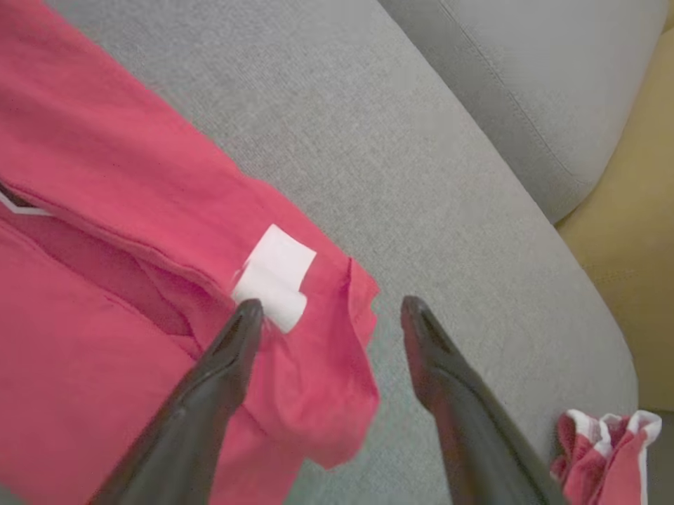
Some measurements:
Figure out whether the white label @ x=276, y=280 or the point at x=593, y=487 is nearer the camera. The white label @ x=276, y=280
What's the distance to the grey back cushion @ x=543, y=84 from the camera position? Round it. 46 centimeters
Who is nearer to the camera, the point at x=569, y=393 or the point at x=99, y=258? The point at x=99, y=258
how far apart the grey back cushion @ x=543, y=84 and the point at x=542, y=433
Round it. 43 centimeters
